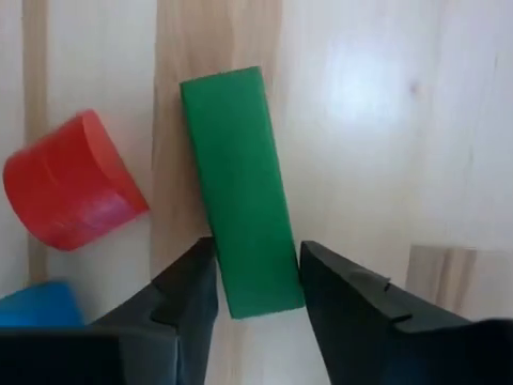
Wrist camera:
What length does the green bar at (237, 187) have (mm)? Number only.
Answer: 73
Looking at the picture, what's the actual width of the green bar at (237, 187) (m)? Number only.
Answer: 0.024
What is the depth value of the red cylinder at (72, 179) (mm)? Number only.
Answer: 100
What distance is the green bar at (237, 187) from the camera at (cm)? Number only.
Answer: 10.2
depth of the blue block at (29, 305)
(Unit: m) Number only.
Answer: 0.109
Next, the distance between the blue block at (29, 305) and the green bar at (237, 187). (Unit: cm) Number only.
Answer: 7.6
